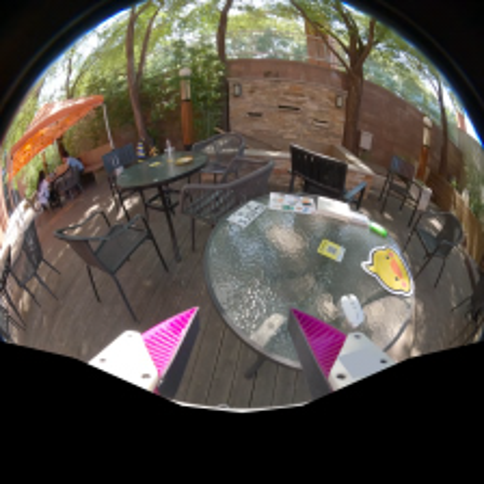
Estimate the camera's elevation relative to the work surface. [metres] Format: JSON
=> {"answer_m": 0.401}
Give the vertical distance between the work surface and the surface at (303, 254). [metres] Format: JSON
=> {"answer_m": 0.000}
